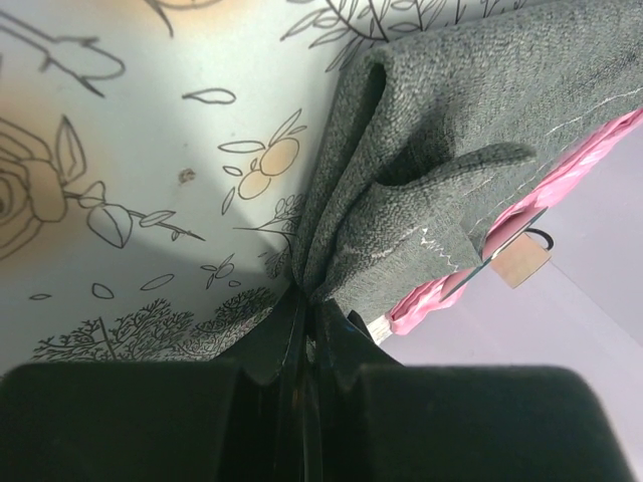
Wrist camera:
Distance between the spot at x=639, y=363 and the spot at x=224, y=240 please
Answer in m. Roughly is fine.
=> Roughly 1.10 m.
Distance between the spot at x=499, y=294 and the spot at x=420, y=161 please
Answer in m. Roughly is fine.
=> Roughly 0.97 m.
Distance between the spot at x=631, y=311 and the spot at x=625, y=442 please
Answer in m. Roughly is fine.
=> Roughly 0.28 m.
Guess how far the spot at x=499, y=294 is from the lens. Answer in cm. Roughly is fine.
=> Roughly 96 cm.
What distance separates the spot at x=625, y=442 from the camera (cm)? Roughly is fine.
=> Roughly 83 cm.
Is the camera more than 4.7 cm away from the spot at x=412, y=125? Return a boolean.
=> True
